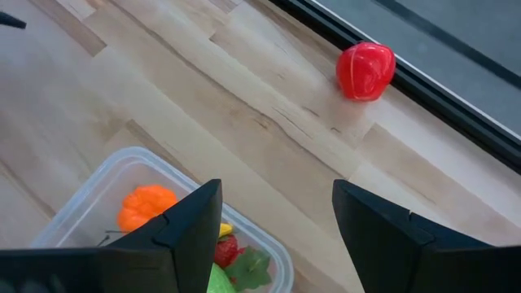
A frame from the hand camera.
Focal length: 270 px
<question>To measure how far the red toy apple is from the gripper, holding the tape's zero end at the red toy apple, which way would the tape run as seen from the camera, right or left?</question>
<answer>left</answer>
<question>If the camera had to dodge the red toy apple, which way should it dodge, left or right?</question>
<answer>left</answer>
